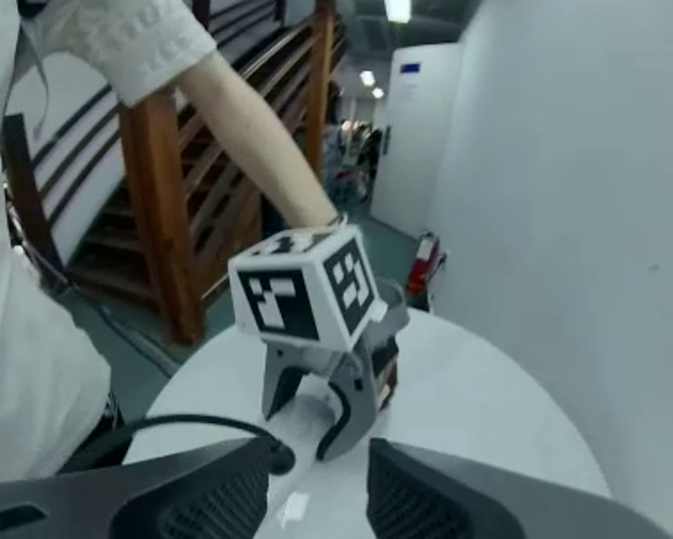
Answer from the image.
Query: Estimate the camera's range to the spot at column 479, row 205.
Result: 124.0 centimetres.
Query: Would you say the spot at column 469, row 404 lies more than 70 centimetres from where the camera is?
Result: No.
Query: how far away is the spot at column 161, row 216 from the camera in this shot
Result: 93.9 centimetres.
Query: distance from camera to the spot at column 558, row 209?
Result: 57.2 centimetres.
